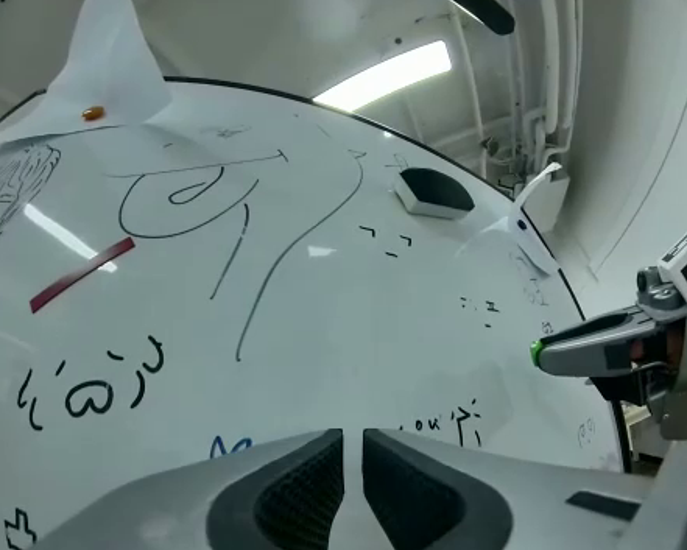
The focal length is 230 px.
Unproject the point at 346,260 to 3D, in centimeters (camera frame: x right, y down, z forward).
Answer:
(0.2, -1.1, 18.9)

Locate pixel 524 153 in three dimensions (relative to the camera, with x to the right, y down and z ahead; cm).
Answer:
(170.6, -123.5, 186.1)

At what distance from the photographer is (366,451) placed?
3.49 inches

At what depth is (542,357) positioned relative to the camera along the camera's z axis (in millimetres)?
156

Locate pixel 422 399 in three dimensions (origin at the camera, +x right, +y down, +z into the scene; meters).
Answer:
(0.055, 0.084, 0.141)

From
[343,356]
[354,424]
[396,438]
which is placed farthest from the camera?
[343,356]

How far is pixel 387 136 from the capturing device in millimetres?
418

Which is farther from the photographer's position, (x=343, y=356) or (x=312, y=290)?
(x=312, y=290)

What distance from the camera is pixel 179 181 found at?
0.173 m

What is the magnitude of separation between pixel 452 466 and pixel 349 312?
11.4 cm

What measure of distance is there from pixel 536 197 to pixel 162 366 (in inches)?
116.79

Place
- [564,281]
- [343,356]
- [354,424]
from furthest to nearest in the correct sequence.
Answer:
[564,281] → [343,356] → [354,424]

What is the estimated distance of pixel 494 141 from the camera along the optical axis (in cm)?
153.8

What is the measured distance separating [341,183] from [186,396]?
23.9 centimetres

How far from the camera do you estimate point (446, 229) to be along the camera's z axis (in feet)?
0.953

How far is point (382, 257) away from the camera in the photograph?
208 mm

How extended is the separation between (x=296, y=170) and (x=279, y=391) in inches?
8.35

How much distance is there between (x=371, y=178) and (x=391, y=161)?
9.1 cm

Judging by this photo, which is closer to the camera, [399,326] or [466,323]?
[399,326]

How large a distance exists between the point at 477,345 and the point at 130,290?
270 mm

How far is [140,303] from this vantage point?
11.1cm

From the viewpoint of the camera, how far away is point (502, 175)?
2143 millimetres

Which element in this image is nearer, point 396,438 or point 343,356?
point 396,438
